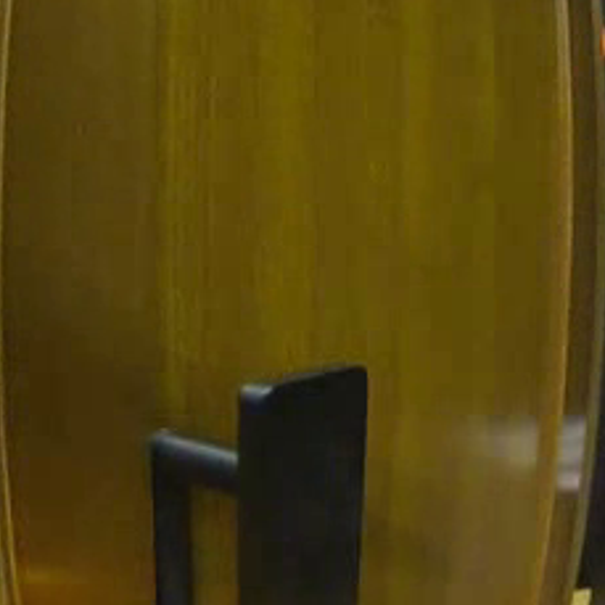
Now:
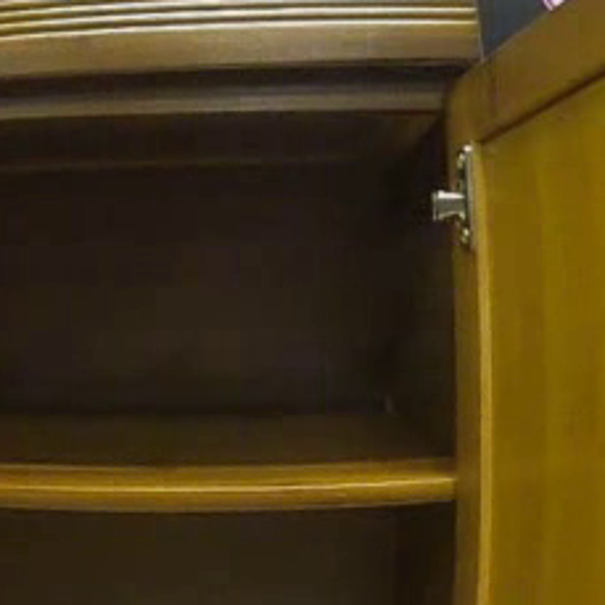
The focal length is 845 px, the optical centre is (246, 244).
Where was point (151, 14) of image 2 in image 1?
out of view
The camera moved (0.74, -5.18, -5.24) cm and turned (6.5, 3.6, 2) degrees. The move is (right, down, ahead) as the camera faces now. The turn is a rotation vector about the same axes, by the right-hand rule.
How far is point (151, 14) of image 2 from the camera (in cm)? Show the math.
Match in image 1: out of view, so can't triangulate
Depth by eye: about 42.8 cm
